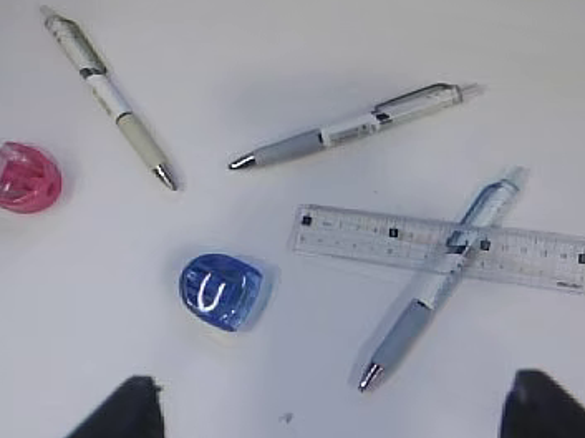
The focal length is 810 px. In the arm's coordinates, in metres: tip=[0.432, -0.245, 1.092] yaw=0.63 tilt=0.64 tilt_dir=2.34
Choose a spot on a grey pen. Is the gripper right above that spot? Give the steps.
Grey pen: pixel (425, 100)
Spot straight below the gripper: (378, 394)
Gap right in the image ≈ 0.030 m
Gap up in the image ≈ 0.163 m
Image right, in the arm's axes = (cos(yaw), sin(yaw)) = (cos(0.63), sin(0.63)) = (0.808, 0.589)
Image up, in the arm's axes = (-sin(yaw), cos(yaw)) = (-0.589, 0.808)
Move = gap right * image right + gap up * image up = 0.030 * (0.808, 0.589) + 0.163 * (-0.589, 0.808) = (-0.072, 0.149) m
Target = tip + move = (0.432, -0.245) + (-0.072, 0.149) = (0.360, -0.096) m
Length of the move = sqrt((-0.072)^2 + 0.149^2) = 0.165 m
Lined up (within 0.02 m)? 0.165 >= 0.02, so no
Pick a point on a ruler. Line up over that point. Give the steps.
Ruler: pixel (532, 257)
Spot straight below the gripper: (378, 394)
Gap right in the image ≈ 0.082 m
Gap up in the image ≈ 0.069 m
Image right, in the arm's axes = (cos(yaw), sin(yaw)) = (cos(0.63), sin(0.63)) = (0.808, 0.589)
Image up, in the arm's axes = (-sin(yaw), cos(yaw)) = (-0.589, 0.808)
Move = gap right * image right + gap up * image up = 0.082 * (0.808, 0.589) + 0.069 * (-0.589, 0.808) = (0.026, 0.104) m
Target = tip + move = (0.432, -0.245) + (0.026, 0.104) = (0.458, -0.141) m
Length of the move = sqrt(0.026^2 + 0.104^2) = 0.107 m
Lined up already (within 0.02 m)? 0.107 >= 0.02, so no
